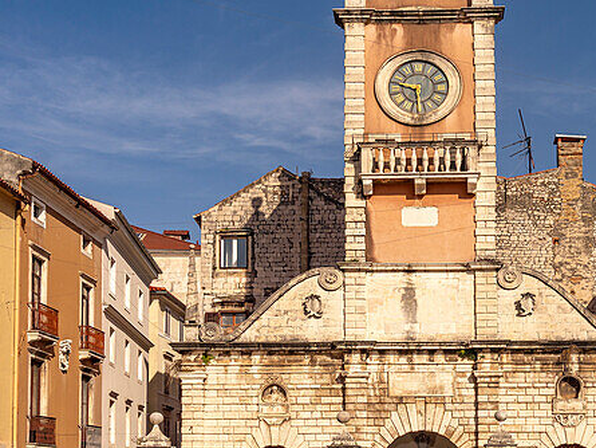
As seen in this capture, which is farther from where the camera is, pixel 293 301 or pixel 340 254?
pixel 340 254

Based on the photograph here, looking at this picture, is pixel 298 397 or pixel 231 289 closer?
pixel 298 397

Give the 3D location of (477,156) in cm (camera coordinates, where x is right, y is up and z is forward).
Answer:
(474, 179, 3264)

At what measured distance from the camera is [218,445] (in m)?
31.2

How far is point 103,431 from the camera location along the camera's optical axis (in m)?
38.8

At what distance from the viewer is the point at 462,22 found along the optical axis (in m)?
33.9

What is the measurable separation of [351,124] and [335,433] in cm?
835

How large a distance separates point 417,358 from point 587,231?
13453 mm

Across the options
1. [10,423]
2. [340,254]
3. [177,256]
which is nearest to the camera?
[10,423]

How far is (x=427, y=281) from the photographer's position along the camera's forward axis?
3189 cm

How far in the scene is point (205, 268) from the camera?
46.5 meters

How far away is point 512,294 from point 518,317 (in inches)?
24.2

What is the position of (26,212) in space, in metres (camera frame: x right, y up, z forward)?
(-6.69, 0.28, 31.63)

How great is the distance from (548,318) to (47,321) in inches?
504

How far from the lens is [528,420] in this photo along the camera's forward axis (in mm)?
30739

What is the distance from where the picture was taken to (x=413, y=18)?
33.9 metres

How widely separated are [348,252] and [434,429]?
5153 millimetres

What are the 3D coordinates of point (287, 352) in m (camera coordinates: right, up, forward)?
(-0.25, -3.20, 31.38)

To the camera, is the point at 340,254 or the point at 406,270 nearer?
the point at 406,270

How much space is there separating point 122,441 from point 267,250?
28.9 ft

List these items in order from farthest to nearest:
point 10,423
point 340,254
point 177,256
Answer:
1. point 177,256
2. point 340,254
3. point 10,423

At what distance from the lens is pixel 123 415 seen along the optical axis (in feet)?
139

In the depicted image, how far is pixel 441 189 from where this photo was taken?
33.0m
